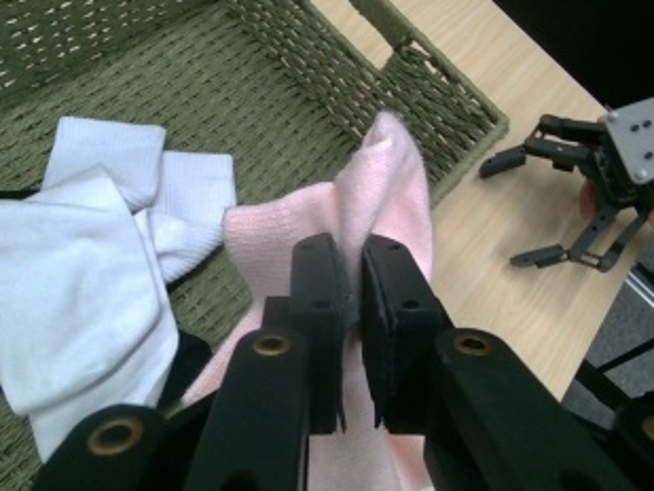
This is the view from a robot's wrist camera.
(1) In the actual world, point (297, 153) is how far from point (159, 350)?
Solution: I get 18.2 centimeters.
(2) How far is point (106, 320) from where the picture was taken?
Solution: Maybe 24.2 centimeters.
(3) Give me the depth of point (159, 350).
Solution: Roughly 25.6 centimeters.
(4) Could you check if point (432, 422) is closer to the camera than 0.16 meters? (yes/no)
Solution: yes
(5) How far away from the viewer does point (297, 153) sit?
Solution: About 35.9 centimeters from the camera.
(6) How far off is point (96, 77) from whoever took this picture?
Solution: Roughly 32.3 centimeters.
